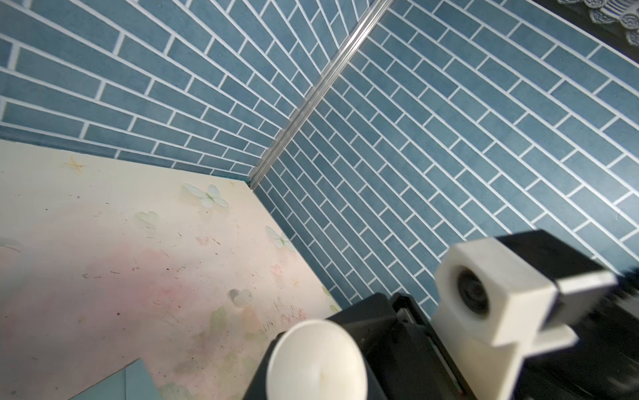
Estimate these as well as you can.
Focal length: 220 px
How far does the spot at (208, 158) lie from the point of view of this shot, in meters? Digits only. 0.650
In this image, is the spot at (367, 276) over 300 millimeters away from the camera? yep
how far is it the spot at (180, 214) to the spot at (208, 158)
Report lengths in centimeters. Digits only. 23.1
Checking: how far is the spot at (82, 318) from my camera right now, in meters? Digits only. 0.260
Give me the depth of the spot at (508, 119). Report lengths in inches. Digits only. 21.5
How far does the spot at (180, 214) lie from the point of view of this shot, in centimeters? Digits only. 47.9
